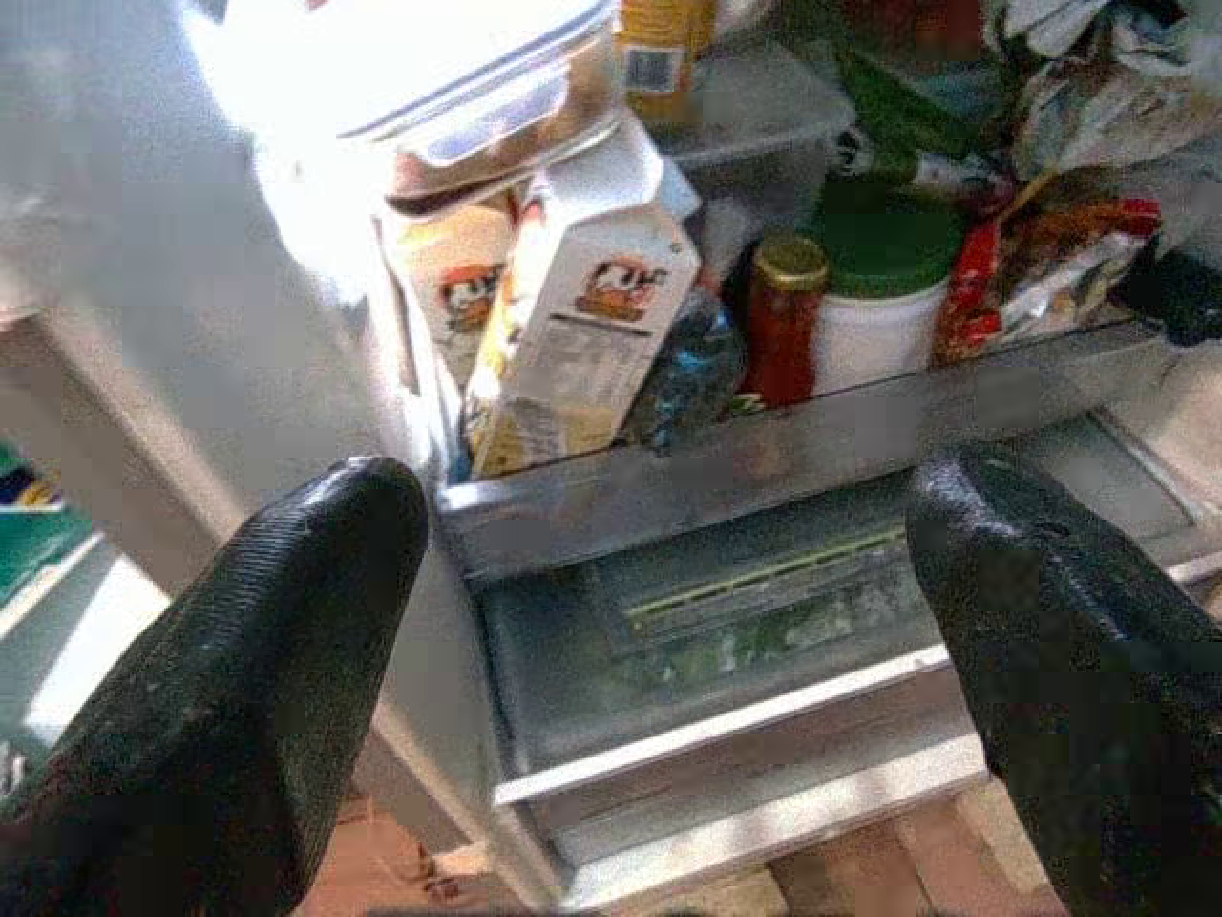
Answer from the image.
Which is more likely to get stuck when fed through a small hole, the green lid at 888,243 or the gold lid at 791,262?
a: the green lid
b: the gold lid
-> a
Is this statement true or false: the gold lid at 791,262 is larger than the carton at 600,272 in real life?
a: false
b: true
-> a
